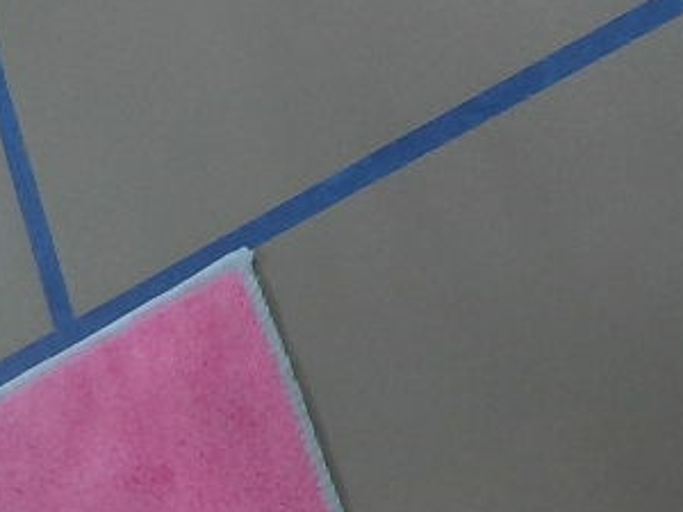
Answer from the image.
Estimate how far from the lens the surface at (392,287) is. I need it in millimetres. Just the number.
353
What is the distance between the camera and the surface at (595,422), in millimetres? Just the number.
316
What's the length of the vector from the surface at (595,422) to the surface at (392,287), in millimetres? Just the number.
81
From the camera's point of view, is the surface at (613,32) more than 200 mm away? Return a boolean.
True
